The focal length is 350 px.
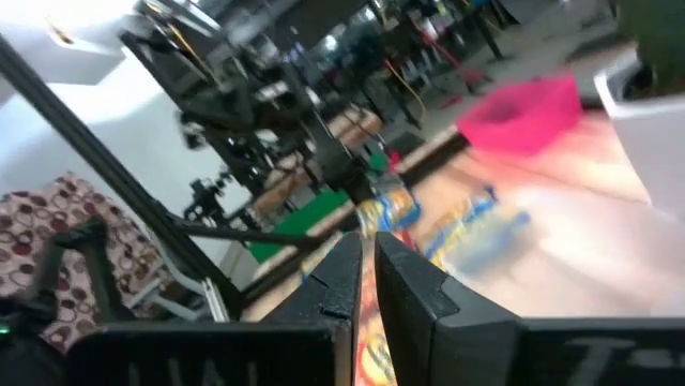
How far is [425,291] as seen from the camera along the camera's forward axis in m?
0.069

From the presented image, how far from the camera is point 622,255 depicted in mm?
266

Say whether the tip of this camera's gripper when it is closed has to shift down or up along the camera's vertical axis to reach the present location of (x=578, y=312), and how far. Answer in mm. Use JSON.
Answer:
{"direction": "down", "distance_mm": 68}

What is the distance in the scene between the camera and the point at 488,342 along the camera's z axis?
0.141ft

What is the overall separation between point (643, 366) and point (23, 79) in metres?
0.802

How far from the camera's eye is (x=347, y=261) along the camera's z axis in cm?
8.3

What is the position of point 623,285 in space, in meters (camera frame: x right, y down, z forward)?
(0.203, 0.067, 0.249)

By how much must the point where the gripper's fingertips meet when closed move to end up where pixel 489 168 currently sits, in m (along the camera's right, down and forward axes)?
(0.186, -0.049, 0.350)

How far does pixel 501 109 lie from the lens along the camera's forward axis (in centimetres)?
53.1

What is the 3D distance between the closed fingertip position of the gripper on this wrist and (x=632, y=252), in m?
0.263

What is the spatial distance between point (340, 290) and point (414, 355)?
20 millimetres

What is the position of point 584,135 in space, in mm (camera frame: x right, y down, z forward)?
(282, -64, 400)

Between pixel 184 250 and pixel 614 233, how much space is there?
0.673 meters

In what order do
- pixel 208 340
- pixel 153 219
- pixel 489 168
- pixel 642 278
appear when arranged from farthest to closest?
pixel 153 219
pixel 489 168
pixel 642 278
pixel 208 340

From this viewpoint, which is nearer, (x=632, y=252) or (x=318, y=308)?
(x=318, y=308)

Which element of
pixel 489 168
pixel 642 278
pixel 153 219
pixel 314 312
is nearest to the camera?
pixel 314 312

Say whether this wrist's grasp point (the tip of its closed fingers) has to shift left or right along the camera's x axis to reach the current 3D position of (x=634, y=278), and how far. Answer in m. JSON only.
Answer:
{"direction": "right", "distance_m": 0.200}

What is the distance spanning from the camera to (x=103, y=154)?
641 millimetres

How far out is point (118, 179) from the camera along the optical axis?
2.120 ft

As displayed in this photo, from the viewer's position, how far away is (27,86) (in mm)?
580

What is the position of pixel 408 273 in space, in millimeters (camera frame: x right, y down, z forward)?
(15, 18, 77)

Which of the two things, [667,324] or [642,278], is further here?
[642,278]

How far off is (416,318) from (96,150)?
2.409 ft

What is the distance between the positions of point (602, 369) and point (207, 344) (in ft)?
0.141

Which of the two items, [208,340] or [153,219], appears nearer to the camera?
[208,340]

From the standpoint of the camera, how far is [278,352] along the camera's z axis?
0.120 feet
